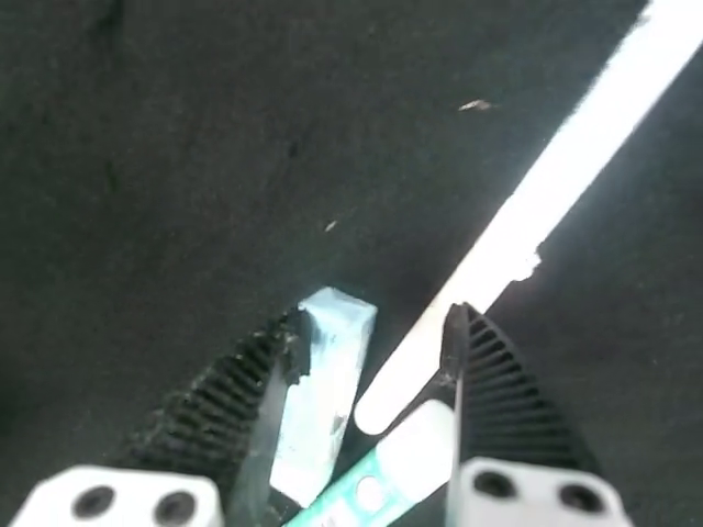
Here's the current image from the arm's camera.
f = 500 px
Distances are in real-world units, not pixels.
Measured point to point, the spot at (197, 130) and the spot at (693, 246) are 4.8 in apart.
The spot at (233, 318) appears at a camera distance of 5.4 in.
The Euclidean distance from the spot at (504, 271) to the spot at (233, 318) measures 2.9 in.
